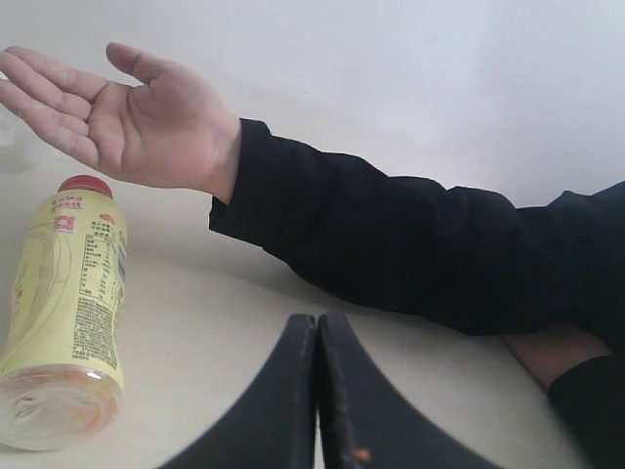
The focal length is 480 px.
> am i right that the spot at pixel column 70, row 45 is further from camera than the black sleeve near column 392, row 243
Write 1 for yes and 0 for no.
1
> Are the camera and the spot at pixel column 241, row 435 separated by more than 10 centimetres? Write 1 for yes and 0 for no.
0
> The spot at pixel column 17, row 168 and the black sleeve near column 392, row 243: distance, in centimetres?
About 34.0 centimetres, straight-line.
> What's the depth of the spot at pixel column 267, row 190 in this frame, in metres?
The spot at pixel column 267, row 190 sits about 0.350 metres away.
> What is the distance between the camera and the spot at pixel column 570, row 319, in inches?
It's 16.5 inches away.
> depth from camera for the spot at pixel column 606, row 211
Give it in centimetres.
Maybe 41.1 centimetres.
